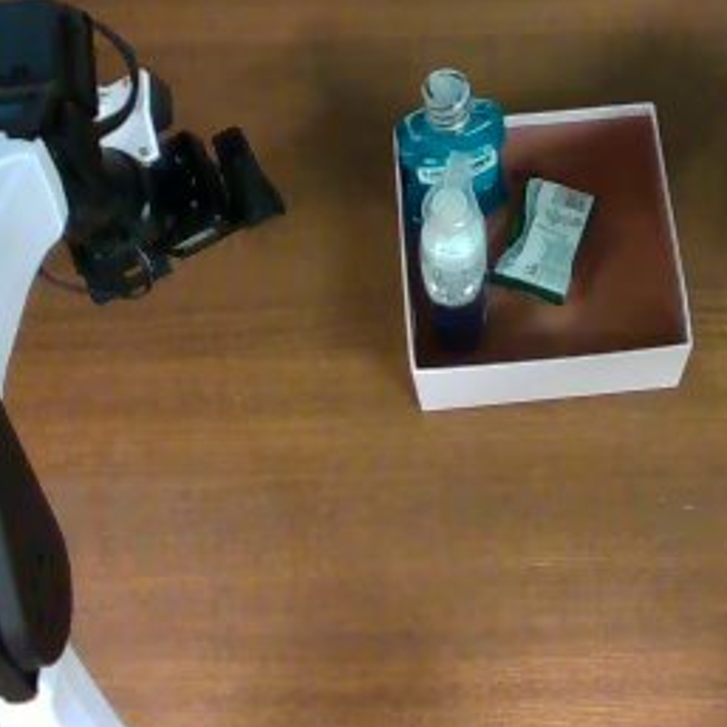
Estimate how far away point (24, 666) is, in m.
0.491
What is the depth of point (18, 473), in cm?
49.3
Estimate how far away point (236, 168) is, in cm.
81.6
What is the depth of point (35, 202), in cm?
60.7
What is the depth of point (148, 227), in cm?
78.3
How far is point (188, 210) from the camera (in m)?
0.800
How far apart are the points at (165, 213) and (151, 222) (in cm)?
1.3
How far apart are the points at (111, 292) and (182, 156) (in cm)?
10.8
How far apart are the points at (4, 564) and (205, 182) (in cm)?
36.3
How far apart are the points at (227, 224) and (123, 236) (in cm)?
6.4
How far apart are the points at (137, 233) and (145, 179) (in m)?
0.033
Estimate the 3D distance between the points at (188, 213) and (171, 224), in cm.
1.3
